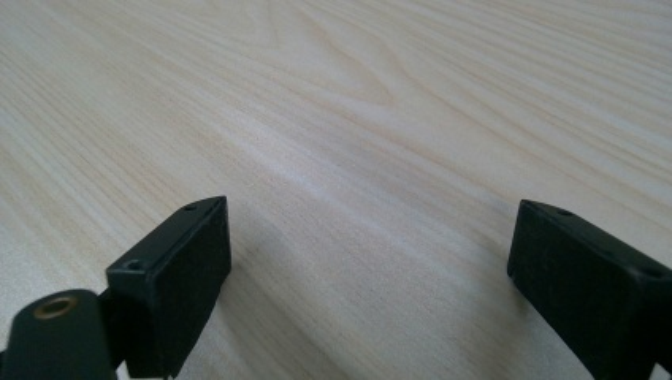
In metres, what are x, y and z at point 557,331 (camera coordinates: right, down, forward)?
(0.046, 0.030, 0.071)

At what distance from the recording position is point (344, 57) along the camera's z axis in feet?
0.472

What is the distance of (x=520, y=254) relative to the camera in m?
0.081

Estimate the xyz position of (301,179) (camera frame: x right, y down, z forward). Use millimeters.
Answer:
(-11, -3, 116)

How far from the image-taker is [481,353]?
9.0 centimetres

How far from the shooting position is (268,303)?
0.096 m

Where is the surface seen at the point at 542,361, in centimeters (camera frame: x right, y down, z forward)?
(5.4, 4.5, 9.0)

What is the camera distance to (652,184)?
11.6cm

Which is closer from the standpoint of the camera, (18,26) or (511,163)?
(511,163)

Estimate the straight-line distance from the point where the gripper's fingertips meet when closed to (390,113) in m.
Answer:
0.041

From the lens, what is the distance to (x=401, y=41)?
149mm

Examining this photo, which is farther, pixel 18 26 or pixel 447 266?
pixel 18 26

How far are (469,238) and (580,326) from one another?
4.3 centimetres

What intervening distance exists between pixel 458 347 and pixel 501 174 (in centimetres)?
5.9

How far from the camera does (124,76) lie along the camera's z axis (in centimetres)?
13.8

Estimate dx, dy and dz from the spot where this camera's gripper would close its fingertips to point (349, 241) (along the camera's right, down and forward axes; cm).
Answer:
(-0.5, 0.9, -0.7)

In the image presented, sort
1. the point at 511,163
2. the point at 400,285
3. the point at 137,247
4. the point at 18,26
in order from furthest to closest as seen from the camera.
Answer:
1. the point at 18,26
2. the point at 511,163
3. the point at 400,285
4. the point at 137,247

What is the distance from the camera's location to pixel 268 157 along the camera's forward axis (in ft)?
0.393

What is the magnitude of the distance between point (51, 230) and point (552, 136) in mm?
172

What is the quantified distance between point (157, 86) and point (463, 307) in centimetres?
13.6

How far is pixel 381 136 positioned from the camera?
124 millimetres

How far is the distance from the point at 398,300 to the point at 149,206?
0.272 ft

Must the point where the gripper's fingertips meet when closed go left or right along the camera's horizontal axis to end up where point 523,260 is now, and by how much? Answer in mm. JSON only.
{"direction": "right", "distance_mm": 36}

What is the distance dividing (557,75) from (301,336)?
0.462 ft

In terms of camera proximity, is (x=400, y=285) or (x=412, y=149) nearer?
(x=400, y=285)

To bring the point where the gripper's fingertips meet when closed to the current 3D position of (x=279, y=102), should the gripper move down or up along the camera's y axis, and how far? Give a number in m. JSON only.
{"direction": "up", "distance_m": 0.040}

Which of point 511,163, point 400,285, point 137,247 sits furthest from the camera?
point 511,163
